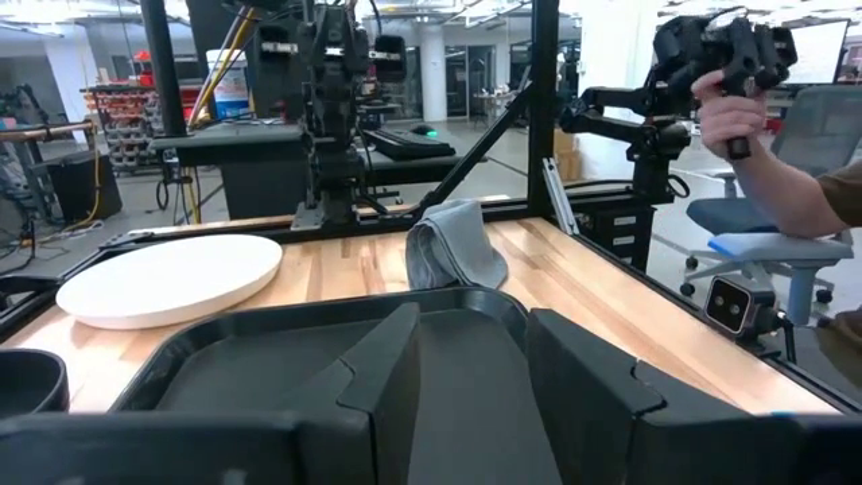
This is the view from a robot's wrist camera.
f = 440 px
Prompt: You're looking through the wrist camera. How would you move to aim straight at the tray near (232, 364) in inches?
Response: Left 7.9 in, down 7.4 in.

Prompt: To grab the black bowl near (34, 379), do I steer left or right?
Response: Left.

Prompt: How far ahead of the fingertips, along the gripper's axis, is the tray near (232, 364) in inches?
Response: 9.8 in.

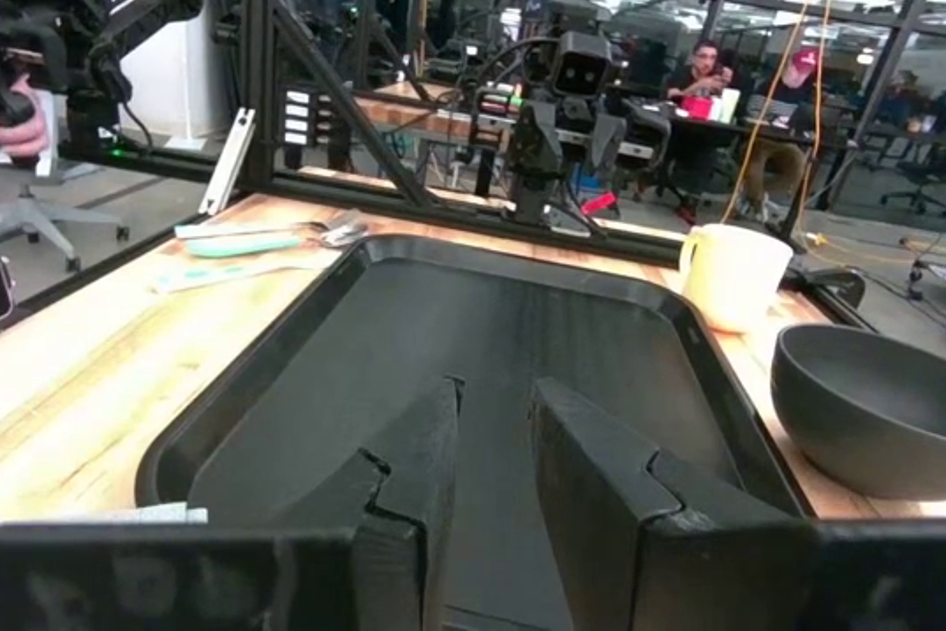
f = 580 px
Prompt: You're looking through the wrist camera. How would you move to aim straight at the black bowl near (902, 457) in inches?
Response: Right 9.8 in, down 5.4 in.

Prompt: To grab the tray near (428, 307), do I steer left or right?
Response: Left.

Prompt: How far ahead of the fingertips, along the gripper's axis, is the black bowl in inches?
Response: 7.2 in.

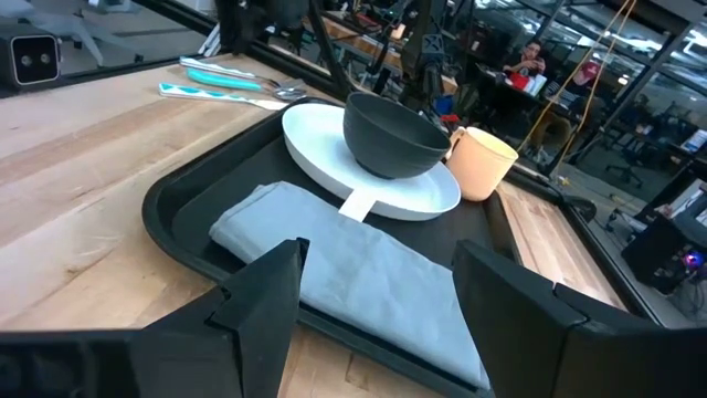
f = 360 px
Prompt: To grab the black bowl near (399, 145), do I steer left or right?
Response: Right.

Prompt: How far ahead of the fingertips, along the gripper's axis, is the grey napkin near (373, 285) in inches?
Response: 6.6 in.

